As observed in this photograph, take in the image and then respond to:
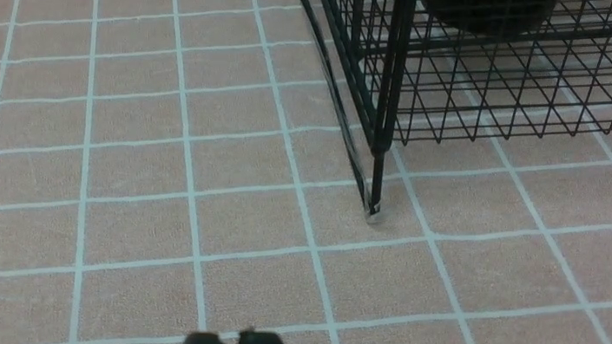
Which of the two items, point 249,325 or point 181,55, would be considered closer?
point 249,325

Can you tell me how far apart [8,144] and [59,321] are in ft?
0.384

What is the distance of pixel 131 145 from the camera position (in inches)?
14.52

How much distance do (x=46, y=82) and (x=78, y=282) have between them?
148 mm

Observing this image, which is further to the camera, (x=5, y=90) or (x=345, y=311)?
(x=5, y=90)

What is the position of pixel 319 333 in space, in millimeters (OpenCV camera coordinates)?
(5, 59, 288)

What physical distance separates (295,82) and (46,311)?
0.186 meters

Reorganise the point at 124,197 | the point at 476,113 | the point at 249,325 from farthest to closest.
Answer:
1. the point at 476,113
2. the point at 124,197
3. the point at 249,325

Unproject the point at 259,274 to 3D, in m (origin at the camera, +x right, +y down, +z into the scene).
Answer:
(-0.018, 0.041, 0.309)

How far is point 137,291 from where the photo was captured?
298 mm

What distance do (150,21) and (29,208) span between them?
0.167m

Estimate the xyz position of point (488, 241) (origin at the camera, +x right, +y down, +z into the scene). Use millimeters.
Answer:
(74, 29, 331)

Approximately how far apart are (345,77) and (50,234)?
0.562ft

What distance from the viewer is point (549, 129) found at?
391 millimetres

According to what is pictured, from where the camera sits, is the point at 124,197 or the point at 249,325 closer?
the point at 249,325

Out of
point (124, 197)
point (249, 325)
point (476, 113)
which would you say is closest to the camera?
point (249, 325)

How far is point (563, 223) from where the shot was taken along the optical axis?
1.120ft

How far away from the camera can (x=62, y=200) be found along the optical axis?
13.24 inches

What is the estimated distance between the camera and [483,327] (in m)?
0.296

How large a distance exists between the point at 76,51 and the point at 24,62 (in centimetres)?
2.9

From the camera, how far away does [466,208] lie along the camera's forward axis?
13.62 inches

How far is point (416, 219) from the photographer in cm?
33.8

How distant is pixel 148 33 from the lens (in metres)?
0.447
